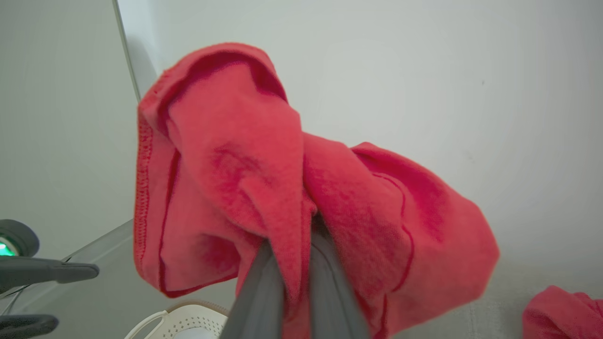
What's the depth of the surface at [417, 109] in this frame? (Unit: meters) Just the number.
0.517
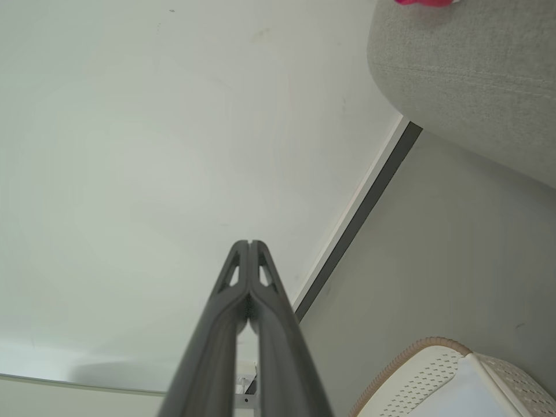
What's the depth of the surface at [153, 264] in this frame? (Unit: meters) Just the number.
0.753
